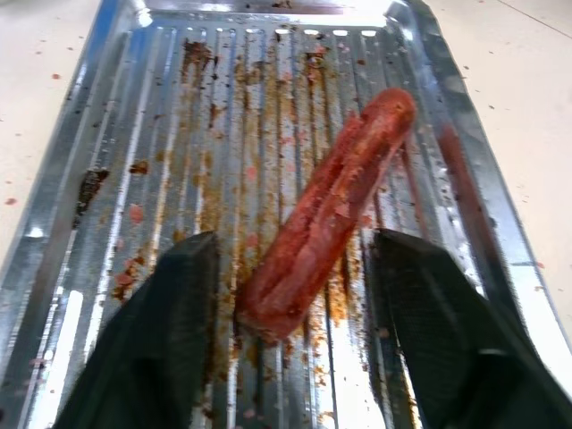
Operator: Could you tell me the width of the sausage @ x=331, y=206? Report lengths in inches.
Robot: 0.7 inches.
